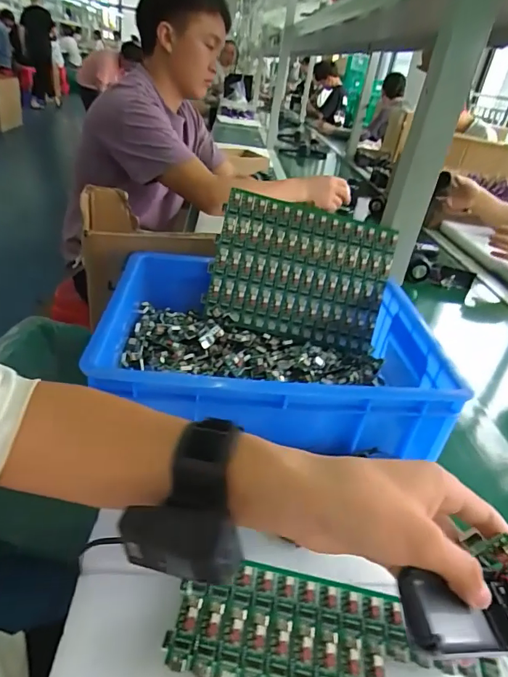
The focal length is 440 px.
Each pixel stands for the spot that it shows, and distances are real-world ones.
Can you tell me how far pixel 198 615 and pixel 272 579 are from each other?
0.06 m

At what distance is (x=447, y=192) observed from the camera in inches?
50.67

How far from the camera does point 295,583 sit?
33.2 centimetres

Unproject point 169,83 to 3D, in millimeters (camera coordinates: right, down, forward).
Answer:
(-236, -711, 1239)

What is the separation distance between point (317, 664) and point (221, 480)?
0.15 meters

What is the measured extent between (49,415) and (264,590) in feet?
0.65

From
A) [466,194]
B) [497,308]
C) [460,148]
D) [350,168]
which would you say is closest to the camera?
[497,308]

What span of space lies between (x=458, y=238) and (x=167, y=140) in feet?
3.04

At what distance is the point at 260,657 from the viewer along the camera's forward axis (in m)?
0.29

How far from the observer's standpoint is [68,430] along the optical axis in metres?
0.28

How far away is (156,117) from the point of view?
103.1cm

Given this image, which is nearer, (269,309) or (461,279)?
(269,309)

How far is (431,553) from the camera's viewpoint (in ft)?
0.75

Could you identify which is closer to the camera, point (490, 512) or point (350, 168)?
point (490, 512)

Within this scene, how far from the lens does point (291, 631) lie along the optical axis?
30.4 centimetres

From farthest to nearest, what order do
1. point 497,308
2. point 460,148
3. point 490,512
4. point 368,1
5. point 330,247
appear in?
point 460,148
point 497,308
point 368,1
point 330,247
point 490,512

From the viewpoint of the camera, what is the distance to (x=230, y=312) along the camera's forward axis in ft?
1.86

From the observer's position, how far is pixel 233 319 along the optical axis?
1.865ft

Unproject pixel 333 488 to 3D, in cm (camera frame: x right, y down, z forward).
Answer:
(4.2, 7.8, 23.3)

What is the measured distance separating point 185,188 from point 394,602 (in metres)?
0.98

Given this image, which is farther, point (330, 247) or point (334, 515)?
point (330, 247)

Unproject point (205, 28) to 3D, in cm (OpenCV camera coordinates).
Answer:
(-12.4, -79.4, 113.9)

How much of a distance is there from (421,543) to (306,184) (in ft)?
3.46
